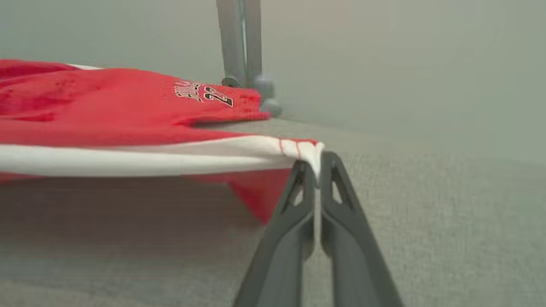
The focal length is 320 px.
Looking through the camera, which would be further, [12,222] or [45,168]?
[12,222]

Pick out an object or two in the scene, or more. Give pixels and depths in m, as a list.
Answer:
- metal post (238, 0): 0.534 m

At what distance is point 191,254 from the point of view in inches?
8.01

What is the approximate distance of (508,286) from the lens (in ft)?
0.632

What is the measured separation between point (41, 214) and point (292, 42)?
1.480 feet

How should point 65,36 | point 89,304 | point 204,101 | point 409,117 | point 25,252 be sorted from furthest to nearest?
point 65,36 → point 409,117 → point 204,101 → point 25,252 → point 89,304

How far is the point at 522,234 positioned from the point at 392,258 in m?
0.107

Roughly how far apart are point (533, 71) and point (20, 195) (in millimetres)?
661

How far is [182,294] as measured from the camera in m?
0.186

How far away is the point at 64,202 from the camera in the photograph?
0.233 m

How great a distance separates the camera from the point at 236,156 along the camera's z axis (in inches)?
4.59

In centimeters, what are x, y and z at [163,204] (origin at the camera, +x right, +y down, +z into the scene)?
(-7.4, 3.5, 23.2)

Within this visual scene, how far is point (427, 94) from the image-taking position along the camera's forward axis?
554mm

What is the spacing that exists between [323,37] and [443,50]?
19.7 centimetres

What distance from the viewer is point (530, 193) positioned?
256mm

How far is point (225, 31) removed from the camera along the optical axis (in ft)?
1.888

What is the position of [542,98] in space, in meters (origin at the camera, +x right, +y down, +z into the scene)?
(0.457, -0.092, 0.500)

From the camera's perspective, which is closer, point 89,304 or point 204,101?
point 89,304
